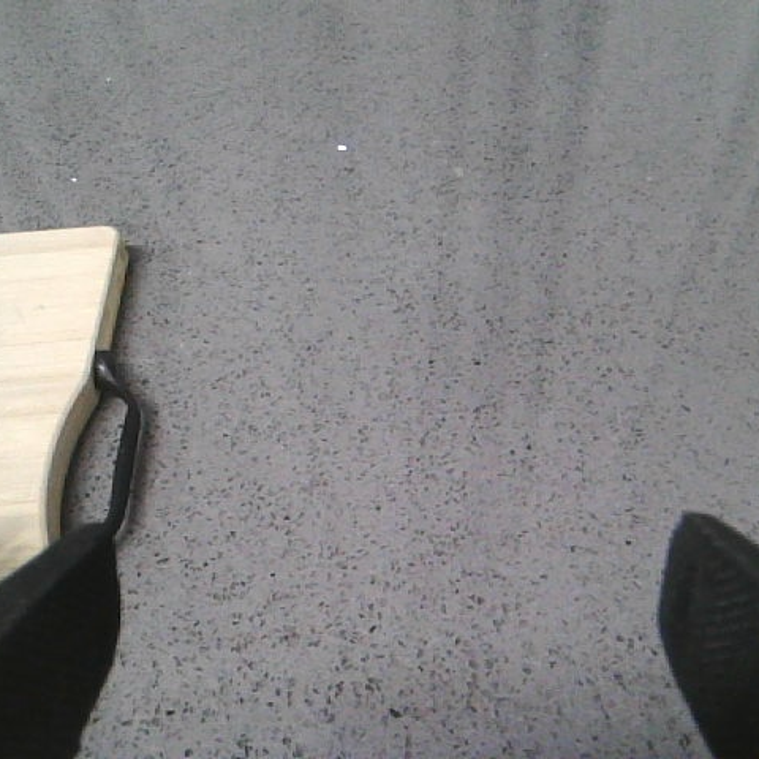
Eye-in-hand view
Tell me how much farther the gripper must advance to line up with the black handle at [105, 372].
213 mm
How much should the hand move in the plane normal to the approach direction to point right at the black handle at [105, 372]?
124 mm left, 49 mm down
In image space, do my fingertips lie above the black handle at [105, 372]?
no
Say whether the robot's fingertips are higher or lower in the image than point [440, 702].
higher
